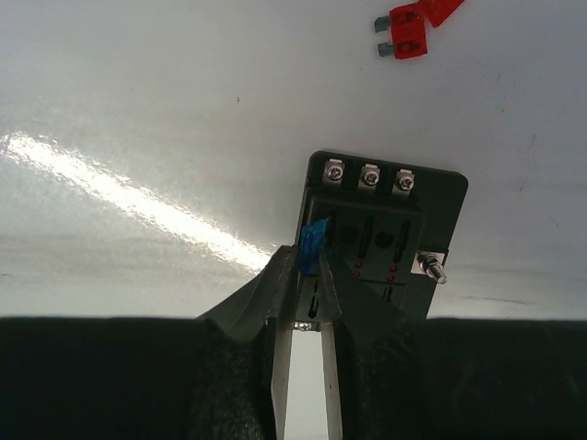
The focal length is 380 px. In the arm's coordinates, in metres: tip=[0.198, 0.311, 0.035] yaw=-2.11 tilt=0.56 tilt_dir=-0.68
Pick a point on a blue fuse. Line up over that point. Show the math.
Blue fuse: at (314, 233)
Where the gripper would land: (299, 255)
Gap right in the image ≈ 0.006 m
Gap up in the image ≈ 0.008 m
Image right, in the arm's axes = (cos(yaw), sin(yaw)) = (cos(-2.11), sin(-2.11)) = (-0.513, -0.858)
Image up, in the arm's axes = (-sin(yaw), cos(yaw)) = (0.858, -0.513)
Move = gap right * image right + gap up * image up = 0.006 * (-0.513, -0.858) + 0.008 * (0.858, -0.513) = (0.004, -0.009) m
New position = tip + move = (0.198, 0.311) + (0.004, -0.009) = (0.202, 0.302) m
Length of the move = sqrt(0.004^2 + (-0.009)^2) = 0.010 m
Already lined up (within 0.02 m)? 0.010 < 0.02, so yes
